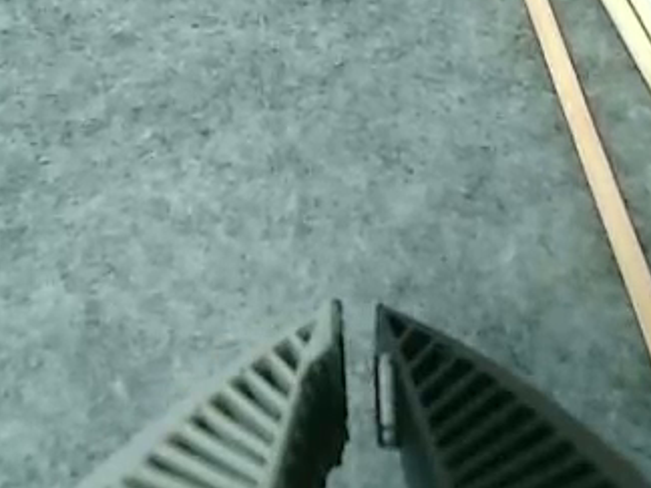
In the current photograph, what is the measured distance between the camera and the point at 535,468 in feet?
0.310

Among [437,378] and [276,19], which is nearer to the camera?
[437,378]

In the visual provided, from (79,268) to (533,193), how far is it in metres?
0.099

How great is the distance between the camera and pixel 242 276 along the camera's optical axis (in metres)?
0.198

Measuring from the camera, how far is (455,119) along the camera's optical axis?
8.31 inches

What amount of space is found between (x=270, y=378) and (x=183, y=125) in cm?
11.3

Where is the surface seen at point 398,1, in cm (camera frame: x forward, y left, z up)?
(22.9, -1.8, 6.2)

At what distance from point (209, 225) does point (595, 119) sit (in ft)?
0.303

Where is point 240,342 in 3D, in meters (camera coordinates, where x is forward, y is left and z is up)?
(0.191, 0.017, -0.020)

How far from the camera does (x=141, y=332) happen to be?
19.4 centimetres

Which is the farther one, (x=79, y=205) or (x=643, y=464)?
(x=79, y=205)

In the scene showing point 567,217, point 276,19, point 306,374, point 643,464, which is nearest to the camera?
point 306,374

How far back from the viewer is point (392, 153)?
0.208 meters

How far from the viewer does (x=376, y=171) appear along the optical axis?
0.677ft

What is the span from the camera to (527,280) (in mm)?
191

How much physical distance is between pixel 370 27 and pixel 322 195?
0.050 metres

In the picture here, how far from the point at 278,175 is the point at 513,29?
0.071m

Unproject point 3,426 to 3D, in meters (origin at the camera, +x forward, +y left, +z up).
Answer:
(0.188, 0.061, -0.034)

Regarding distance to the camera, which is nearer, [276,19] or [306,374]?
[306,374]

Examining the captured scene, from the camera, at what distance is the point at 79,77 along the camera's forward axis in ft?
0.737

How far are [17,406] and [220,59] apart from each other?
90mm

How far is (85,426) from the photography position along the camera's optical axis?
186mm

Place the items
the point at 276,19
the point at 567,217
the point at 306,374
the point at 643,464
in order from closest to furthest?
the point at 306,374 → the point at 643,464 → the point at 567,217 → the point at 276,19
